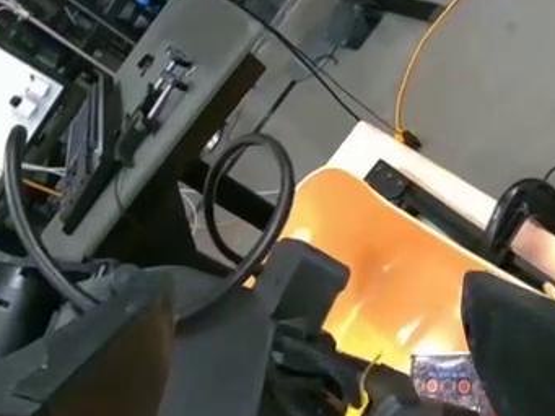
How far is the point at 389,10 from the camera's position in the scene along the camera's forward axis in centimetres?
231.8

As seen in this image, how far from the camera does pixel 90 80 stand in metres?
2.853

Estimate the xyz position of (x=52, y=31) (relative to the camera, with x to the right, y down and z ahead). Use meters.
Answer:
(-1.179, -0.927, 2.732)

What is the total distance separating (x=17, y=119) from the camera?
2.641 m

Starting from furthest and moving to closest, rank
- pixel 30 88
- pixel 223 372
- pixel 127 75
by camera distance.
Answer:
pixel 30 88
pixel 127 75
pixel 223 372

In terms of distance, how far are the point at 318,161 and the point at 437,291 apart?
68.70 inches

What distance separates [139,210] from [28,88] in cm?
221.2

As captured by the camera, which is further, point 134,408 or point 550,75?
point 550,75

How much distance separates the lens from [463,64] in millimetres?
1808

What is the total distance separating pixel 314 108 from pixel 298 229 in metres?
2.027

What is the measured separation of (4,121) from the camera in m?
2.620

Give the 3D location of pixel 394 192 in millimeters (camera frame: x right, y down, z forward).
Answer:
(111, -15, 502)

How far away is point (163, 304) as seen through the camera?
9.7 cm

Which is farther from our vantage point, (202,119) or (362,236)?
(202,119)

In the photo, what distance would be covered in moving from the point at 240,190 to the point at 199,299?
119.9cm

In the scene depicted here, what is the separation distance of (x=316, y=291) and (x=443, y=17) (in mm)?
1984

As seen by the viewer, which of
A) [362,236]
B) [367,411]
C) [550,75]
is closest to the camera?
[367,411]

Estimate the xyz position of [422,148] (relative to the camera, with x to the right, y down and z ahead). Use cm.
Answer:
(48.3, -19.9, 176.5)

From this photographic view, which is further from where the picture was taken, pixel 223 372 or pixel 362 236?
pixel 362 236

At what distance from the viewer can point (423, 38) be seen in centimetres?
204.3

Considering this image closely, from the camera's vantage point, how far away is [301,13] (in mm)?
2996

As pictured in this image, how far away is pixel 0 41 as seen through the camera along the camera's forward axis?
255.5 centimetres

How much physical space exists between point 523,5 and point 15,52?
89.42 inches
